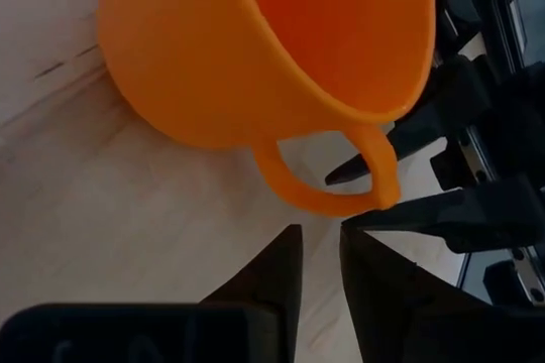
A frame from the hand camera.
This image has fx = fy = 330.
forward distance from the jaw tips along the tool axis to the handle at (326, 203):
2 centimetres
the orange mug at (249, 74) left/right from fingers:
2 centimetres to the left
